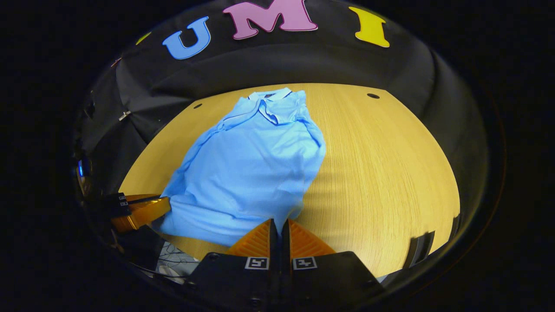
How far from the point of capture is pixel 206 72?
1.695ft

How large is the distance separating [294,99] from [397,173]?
40.1 centimetres

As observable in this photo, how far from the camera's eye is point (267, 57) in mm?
447

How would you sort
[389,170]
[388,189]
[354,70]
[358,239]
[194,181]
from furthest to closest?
[354,70] > [194,181] > [389,170] > [388,189] > [358,239]

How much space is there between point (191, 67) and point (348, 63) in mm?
771

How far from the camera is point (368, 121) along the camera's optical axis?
1.025 ft

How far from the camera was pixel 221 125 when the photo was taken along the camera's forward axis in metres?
0.369

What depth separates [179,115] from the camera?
635mm

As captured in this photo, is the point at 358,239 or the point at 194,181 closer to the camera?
the point at 358,239

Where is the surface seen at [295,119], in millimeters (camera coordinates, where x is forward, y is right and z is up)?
(339, 45, 116)

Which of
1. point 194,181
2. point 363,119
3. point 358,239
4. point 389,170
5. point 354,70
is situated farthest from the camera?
point 354,70

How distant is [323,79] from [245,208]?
0.666 metres

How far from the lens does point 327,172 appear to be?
233mm

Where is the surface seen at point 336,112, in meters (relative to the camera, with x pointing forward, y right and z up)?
(0.358, 0.170, 0.156)

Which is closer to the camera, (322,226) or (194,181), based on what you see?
(322,226)

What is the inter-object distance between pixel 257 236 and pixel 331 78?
0.707 m

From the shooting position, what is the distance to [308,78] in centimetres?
53.9

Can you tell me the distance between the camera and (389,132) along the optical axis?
271 mm

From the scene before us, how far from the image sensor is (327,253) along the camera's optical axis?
0.242ft

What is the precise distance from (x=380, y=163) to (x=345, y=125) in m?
0.141

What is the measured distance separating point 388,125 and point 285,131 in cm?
29.7

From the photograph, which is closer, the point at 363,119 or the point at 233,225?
the point at 233,225

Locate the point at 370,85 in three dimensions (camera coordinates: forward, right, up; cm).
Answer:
(48.0, 45.5, 41.9)
